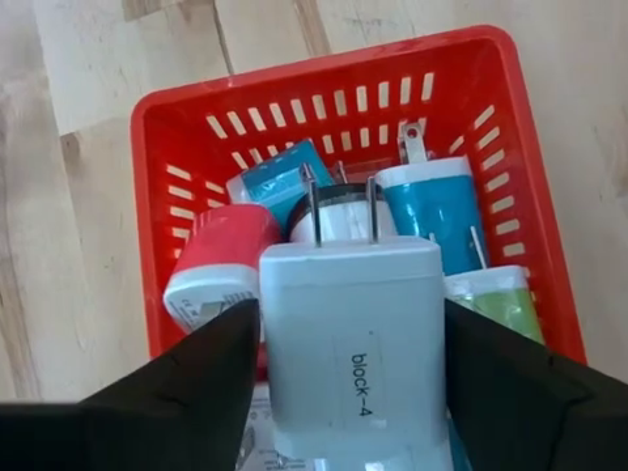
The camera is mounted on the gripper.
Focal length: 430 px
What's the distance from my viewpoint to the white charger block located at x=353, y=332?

3.4 in, roughly.

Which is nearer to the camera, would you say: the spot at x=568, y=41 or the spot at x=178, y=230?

The closer one is the spot at x=178, y=230.

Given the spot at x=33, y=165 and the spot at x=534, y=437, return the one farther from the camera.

The spot at x=33, y=165, it's more distant.

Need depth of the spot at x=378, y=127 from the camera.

5.7 in.

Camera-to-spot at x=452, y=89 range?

It's 5.1 in away.

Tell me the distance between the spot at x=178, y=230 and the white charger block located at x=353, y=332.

Looks like 2.9 in.

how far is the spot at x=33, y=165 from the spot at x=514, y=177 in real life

Estimated: 7.8 in.

